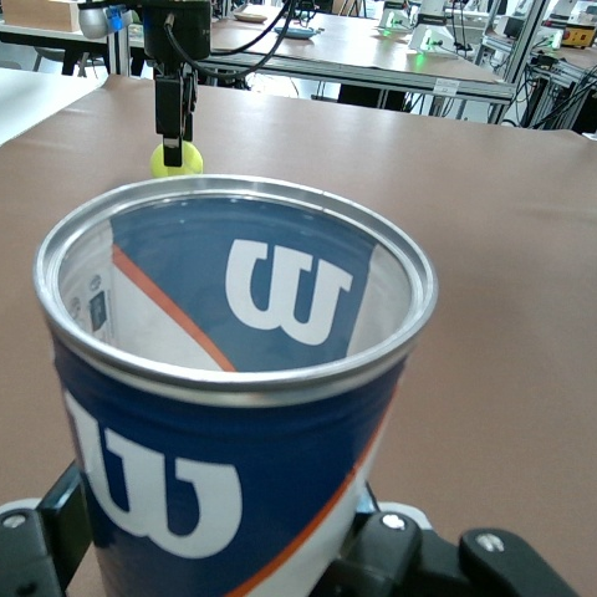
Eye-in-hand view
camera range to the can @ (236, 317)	0.147 m
